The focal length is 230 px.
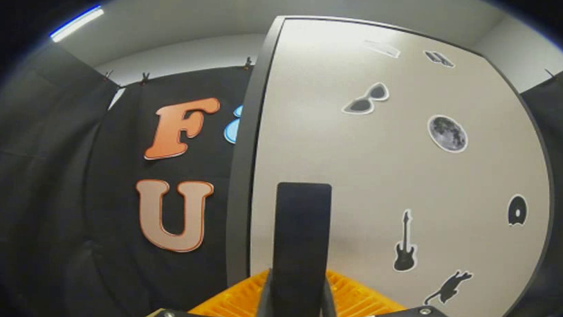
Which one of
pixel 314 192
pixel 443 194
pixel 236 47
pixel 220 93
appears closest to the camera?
pixel 314 192

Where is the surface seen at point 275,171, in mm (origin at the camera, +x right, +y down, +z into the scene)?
(-5, 12, 174)

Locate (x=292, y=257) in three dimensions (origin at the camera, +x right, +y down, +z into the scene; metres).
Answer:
(0.006, 0.065, 0.115)

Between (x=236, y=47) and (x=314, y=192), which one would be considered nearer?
(x=314, y=192)

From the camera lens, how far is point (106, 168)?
2.401ft

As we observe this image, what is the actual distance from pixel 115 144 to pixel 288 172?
96.0 centimetres

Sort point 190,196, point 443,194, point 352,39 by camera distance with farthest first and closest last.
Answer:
point 190,196 → point 352,39 → point 443,194

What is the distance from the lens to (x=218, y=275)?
0.636 meters

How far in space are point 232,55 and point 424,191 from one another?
202.0 cm

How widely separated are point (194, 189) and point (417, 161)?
2.317 ft

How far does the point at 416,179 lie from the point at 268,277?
143mm

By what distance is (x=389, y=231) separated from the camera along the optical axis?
14.5 cm

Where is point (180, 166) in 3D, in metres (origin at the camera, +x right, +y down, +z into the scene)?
(-0.368, 0.024, 0.748)

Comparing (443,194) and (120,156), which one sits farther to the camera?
(120,156)

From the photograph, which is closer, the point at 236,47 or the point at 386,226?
the point at 386,226

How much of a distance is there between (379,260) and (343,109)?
5.86 inches

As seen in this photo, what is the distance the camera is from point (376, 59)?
223mm

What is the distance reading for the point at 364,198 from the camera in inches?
6.18

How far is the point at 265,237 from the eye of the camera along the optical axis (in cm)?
15.5

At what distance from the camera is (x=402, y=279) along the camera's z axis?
0.425ft

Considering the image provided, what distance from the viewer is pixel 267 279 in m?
0.118

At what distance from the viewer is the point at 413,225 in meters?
0.144

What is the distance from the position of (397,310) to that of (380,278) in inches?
2.83
